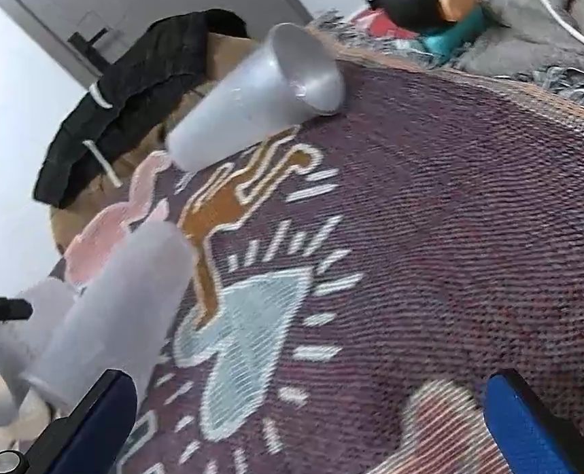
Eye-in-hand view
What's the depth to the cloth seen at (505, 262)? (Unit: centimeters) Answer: Around 15.6cm.
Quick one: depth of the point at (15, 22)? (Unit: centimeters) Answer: Its depth is about 124.7cm.
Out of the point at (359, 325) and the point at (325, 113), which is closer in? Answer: I'd say the point at (359, 325).
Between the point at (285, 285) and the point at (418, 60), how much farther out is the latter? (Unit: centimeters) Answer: About 4.7cm.
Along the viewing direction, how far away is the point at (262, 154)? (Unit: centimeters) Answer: The point at (262, 154) sits about 38.3cm away.
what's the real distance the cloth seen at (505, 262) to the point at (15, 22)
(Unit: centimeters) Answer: 184.2cm or so.
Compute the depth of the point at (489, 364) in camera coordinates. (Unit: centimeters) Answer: Close to 13.6cm.
